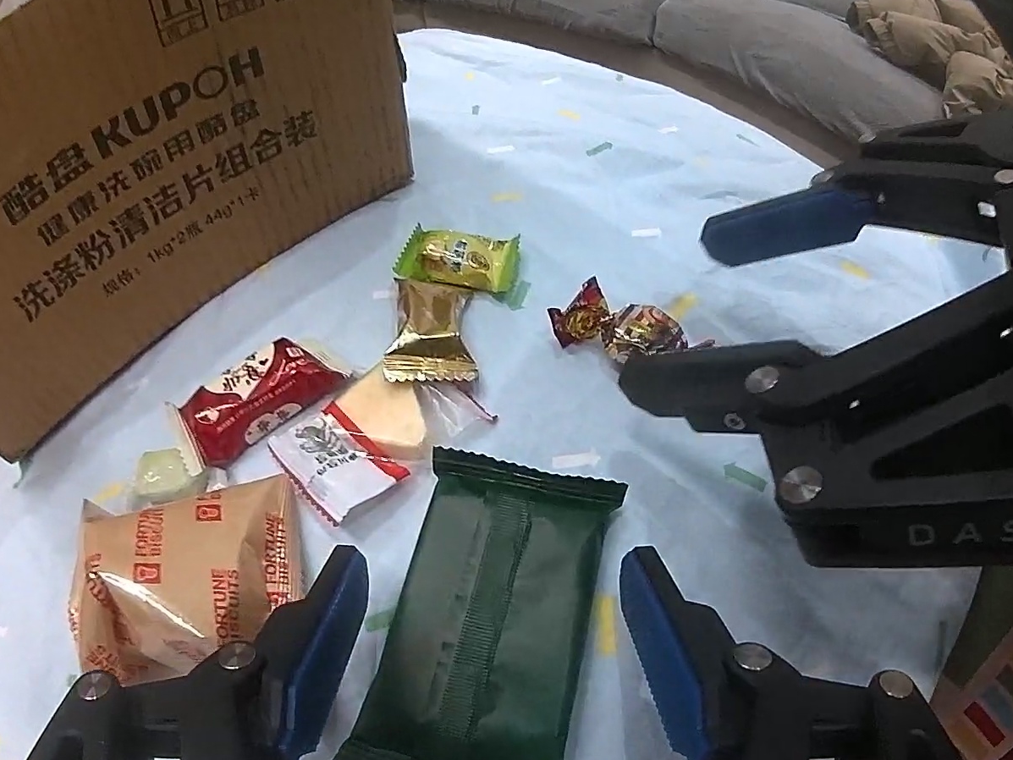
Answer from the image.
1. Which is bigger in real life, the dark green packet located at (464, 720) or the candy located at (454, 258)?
The dark green packet.
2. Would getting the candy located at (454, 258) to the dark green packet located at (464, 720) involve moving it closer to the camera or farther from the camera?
Closer.
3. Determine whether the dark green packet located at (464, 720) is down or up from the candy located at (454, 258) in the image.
Down.
